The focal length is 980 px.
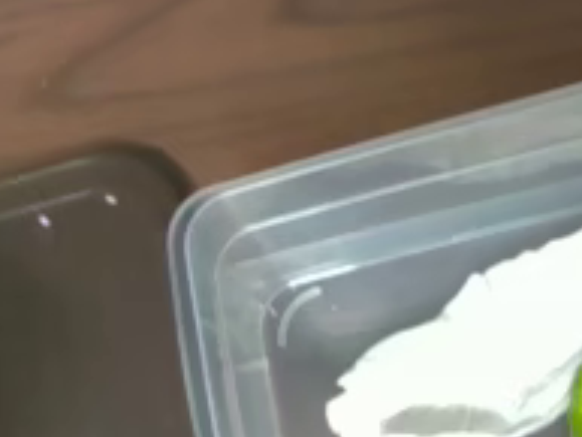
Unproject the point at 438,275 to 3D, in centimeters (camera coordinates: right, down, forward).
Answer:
(6.3, 2.6, 43.4)

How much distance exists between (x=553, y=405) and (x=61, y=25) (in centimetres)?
31.6

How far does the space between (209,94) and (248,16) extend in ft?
0.150

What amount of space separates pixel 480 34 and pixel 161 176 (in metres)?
0.164

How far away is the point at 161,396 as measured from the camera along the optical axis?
44.0 cm

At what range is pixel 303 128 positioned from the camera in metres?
0.477

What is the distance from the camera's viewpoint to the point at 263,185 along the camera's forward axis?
39.1 cm

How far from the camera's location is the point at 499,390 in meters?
0.398

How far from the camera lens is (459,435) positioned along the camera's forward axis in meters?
0.398

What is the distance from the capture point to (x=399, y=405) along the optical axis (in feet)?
1.320

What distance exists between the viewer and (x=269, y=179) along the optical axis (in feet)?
1.282

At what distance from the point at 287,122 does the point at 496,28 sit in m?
0.105

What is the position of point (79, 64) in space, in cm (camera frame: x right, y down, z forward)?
(-11.1, -7.9, 51.5)

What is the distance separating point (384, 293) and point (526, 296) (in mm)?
62

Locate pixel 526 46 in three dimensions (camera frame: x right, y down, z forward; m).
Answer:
(0.106, -0.077, 0.471)

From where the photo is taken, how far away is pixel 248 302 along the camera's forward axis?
0.442 metres

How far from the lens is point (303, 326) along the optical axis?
43.7 cm

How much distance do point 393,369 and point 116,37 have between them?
234 millimetres
